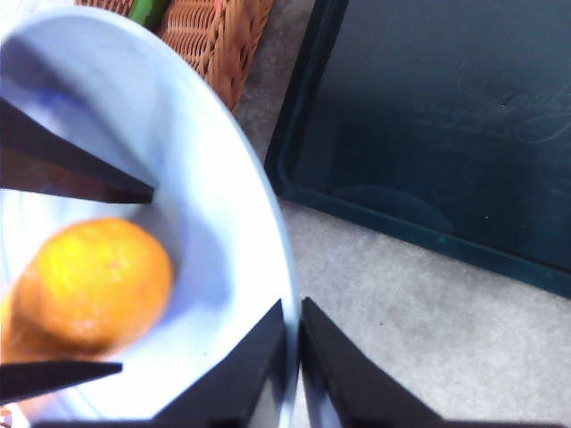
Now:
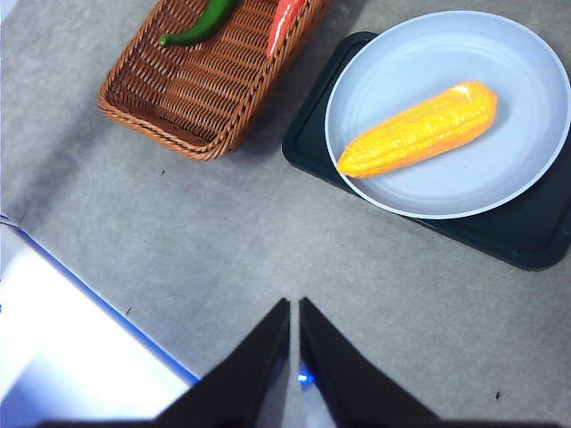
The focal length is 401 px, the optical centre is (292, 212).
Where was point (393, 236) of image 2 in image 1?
[464, 305]
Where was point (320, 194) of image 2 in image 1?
[333, 241]
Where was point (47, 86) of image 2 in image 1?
hidden
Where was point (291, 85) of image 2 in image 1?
[265, 74]
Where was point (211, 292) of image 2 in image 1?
hidden
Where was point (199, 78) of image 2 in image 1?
hidden
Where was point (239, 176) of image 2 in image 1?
hidden
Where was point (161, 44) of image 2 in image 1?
hidden
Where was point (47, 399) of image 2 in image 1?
out of view
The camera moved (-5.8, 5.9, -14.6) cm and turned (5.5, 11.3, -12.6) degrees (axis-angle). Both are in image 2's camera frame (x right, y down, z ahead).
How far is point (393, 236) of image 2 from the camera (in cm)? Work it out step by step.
Same point in image 1: (464, 305)
Lens distortion: small
Without the rotation = (464, 305) rotated by (-5.5, -11.3, 12.6) degrees = (354, 366)
Parallax in y = 366 - 236 = 130 px
Pixels from centre = 366 - 212 = 154 px
Depth = (focal length × move down - pixels from centre × move ahead) / parallax = (401 × 5.9 - 154 × (-14.6)) / 130 = (2365.9 - (-2248.4)) / 130 = 4614.3 / 130 = 35.5 cm
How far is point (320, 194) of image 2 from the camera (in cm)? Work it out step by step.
Same point in image 1: (333, 241)
Lens distortion: small
Without the rotation = (333, 241) rotated by (-5.5, -11.3, 12.6) degrees = (243, 280)
Parallax in y = 280 - 194 = 86 px
Pixels from centre = 280 - 212 = 68 px
Depth = (focal length × move down - pixels from centre × move ahead) / parallax = (401 × 5.9 - 68 × (-14.6)) / 86 = (2365.9 - (-992.8)) / 86 = 3358.7 / 86 = 39.1 cm
